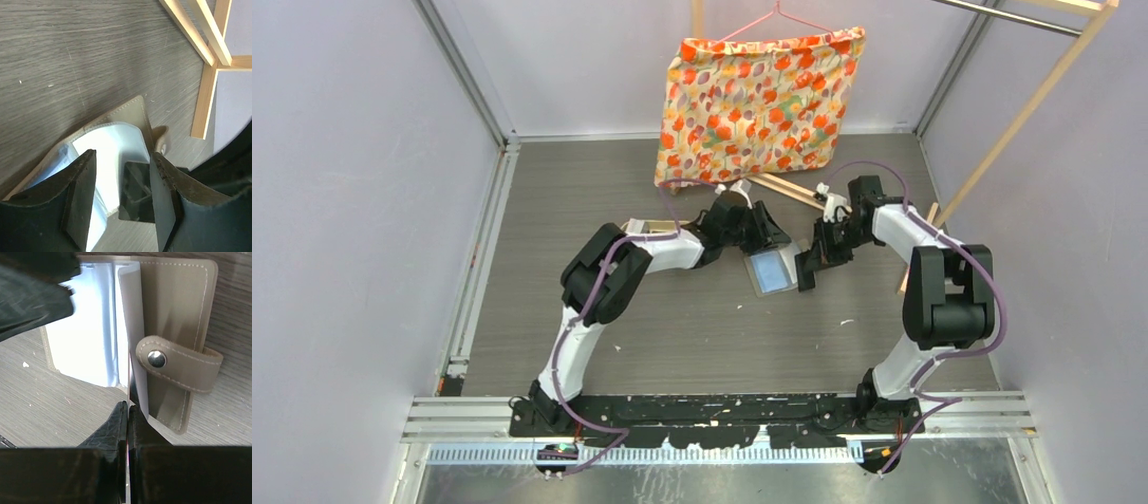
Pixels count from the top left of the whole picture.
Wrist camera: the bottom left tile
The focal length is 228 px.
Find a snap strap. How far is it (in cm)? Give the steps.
Pixel: (176, 365)
Edges: (136, 354), (216, 374)
Apparent span = √((216 - 136)² + (374 - 354)²) = 82 px
Real span ≈ 4.4 cm
Distance = focal length · real span / apparent span = 228 · 4.4 / 82 = 12.2 cm
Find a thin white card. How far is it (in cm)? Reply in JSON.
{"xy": [133, 320], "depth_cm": 13.4}
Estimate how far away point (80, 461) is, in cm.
3.3
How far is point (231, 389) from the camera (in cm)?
15.4
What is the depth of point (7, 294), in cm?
9.0
